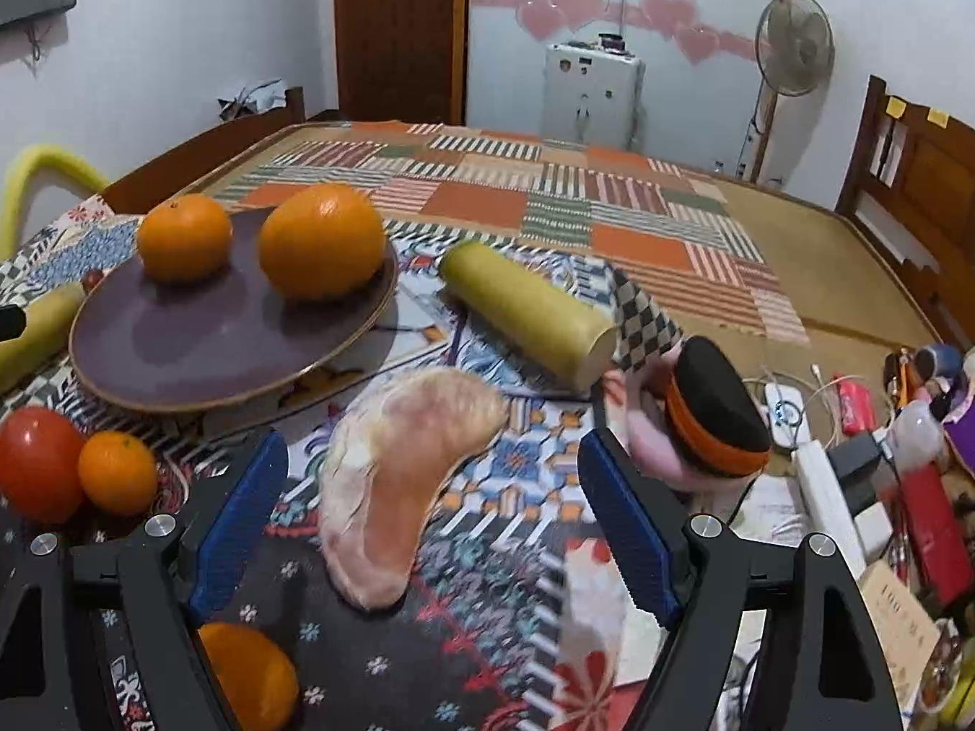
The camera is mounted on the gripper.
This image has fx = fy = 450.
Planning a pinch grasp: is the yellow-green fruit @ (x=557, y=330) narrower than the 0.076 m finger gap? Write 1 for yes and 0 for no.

1

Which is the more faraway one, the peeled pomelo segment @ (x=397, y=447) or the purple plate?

the purple plate

